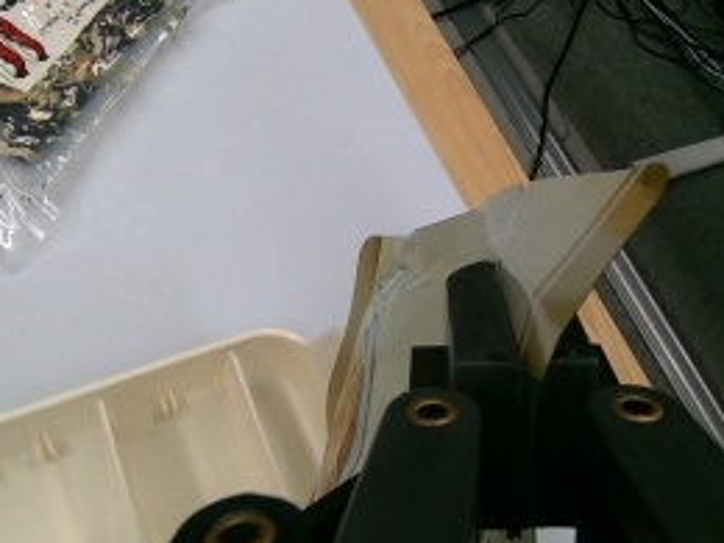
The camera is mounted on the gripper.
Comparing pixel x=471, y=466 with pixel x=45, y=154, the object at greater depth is pixel x=45, y=154.
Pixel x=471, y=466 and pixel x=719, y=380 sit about 1422 millimetres from each other.
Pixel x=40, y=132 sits 335 millimetres from the camera.
